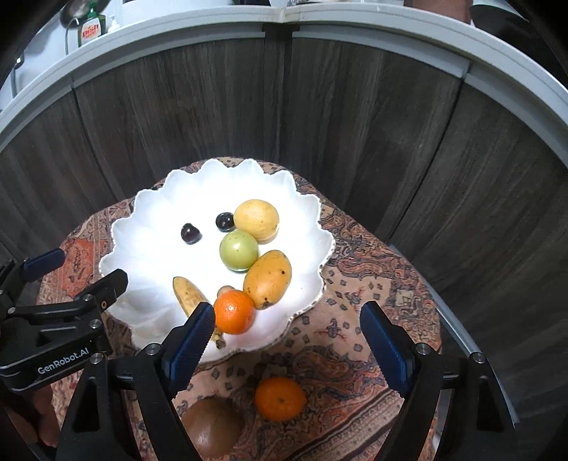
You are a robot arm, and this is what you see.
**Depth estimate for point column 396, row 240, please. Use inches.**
around 14 in

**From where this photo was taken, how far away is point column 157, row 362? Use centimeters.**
around 6 cm

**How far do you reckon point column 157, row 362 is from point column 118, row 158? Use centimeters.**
around 46 cm

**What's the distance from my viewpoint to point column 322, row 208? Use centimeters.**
around 35 cm

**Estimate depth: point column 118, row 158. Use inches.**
around 13 in

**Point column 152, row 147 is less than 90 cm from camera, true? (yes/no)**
yes

